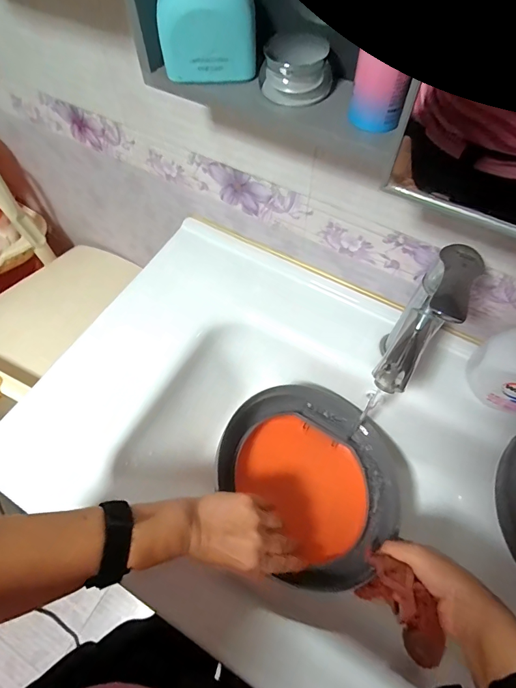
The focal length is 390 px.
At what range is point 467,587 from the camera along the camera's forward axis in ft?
1.210

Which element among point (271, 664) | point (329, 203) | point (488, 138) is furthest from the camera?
point (488, 138)

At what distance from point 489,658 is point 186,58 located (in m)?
0.566

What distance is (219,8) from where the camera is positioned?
30.8 cm

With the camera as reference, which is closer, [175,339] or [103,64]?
[103,64]

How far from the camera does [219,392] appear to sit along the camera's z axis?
1.974 feet

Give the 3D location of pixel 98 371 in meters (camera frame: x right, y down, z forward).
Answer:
(-0.236, 0.041, 0.568)

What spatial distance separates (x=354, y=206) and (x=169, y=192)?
12.37 inches

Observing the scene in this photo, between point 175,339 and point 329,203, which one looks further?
point 175,339

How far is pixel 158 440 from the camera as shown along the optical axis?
53.2cm

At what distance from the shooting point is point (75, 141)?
0.646 m

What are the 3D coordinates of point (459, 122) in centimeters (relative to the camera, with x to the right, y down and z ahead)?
(32.5, -35.6, 62.0)

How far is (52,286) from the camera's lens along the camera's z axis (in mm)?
891

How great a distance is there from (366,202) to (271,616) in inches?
18.22

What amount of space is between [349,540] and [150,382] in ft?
1.220

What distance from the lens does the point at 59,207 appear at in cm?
87.1

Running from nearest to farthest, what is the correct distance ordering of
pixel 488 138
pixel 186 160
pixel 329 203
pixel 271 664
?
pixel 271 664
pixel 329 203
pixel 186 160
pixel 488 138

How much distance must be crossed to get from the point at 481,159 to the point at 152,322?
23.77 inches

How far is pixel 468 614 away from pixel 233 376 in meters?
0.401

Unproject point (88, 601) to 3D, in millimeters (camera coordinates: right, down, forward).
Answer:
(-463, 701, 1051)

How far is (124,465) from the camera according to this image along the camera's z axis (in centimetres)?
48.7

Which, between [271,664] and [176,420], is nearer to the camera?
[271,664]

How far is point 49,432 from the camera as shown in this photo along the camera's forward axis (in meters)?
0.527
